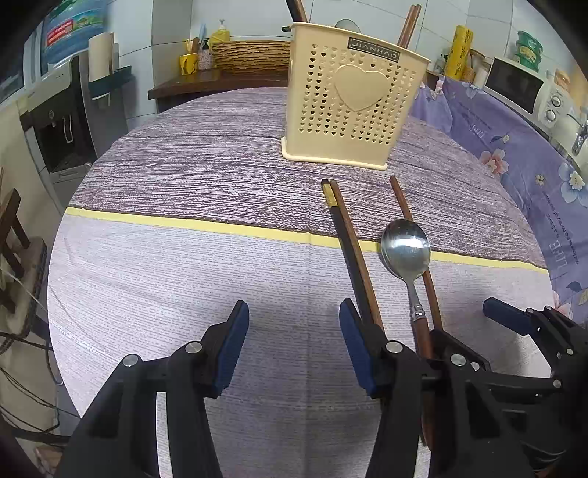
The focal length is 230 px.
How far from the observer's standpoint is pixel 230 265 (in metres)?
0.15

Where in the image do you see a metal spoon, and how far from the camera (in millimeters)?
[404, 250], 157 millimeters

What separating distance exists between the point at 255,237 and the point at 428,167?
0.29 meters

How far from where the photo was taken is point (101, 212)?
0.17 meters

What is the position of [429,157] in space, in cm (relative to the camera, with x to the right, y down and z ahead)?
(23.6, -15.6, 32.1)

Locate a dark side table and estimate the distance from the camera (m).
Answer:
(206, 85), 0.571 m

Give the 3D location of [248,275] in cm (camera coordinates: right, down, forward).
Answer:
(-3.1, 1.9, 14.9)

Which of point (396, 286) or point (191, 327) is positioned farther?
point (396, 286)

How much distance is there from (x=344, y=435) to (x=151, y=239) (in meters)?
0.19

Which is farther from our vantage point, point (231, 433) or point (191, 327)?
point (191, 327)

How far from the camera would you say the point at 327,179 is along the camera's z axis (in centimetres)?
21.7

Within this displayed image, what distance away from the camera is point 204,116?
1.044ft

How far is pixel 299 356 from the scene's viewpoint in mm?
119

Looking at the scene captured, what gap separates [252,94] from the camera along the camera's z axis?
16.58 inches

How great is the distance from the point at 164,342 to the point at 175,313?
21mm

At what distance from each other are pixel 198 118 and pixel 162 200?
8.59 inches

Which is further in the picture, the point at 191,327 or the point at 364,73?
the point at 364,73

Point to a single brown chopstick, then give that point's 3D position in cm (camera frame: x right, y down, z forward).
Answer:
(408, 213), at (11.4, -3.4, 20.4)

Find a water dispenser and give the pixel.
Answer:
[62, 110]

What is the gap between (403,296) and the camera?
0.494ft

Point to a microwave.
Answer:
(515, 85)

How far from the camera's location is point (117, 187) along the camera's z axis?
19.0 cm

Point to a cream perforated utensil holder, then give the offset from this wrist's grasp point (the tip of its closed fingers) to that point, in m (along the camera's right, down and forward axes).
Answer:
[352, 110], offset (0.060, -0.175, 0.065)
